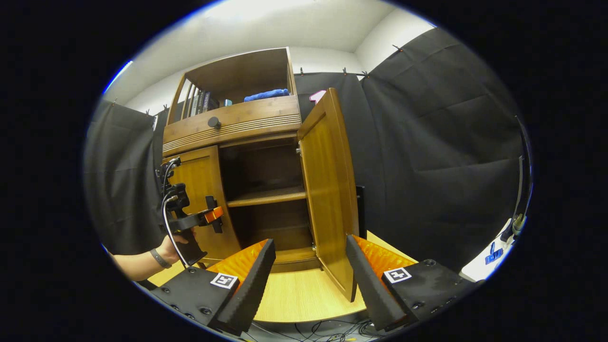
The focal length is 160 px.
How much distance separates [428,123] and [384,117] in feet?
1.247

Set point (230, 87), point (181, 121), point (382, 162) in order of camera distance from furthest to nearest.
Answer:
point (382, 162), point (230, 87), point (181, 121)

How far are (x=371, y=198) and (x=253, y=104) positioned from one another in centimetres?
101.6

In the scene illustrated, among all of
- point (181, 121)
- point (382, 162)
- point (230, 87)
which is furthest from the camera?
point (382, 162)

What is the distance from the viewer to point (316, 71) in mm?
1097

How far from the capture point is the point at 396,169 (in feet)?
2.995

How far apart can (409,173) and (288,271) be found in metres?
0.934

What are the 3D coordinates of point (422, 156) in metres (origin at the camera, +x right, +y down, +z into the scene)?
(0.715, -0.123, 0.722)

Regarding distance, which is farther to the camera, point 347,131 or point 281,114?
point 347,131

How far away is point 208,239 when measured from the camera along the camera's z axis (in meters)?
0.464

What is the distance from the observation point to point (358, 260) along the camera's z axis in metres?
0.099

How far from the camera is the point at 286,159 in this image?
2.597ft

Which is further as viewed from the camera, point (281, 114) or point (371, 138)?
point (371, 138)

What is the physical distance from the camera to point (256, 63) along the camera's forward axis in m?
0.567

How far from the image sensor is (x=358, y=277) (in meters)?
0.087

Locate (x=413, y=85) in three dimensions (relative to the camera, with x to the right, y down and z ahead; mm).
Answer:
(710, -664, 635)

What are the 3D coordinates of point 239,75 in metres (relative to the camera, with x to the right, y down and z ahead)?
(-0.378, -0.651, 0.641)

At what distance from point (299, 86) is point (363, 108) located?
55.3cm

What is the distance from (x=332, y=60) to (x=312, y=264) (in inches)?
74.83

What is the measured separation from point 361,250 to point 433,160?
2.933ft

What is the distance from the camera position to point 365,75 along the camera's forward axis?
3.364 feet

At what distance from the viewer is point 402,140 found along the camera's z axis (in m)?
0.850
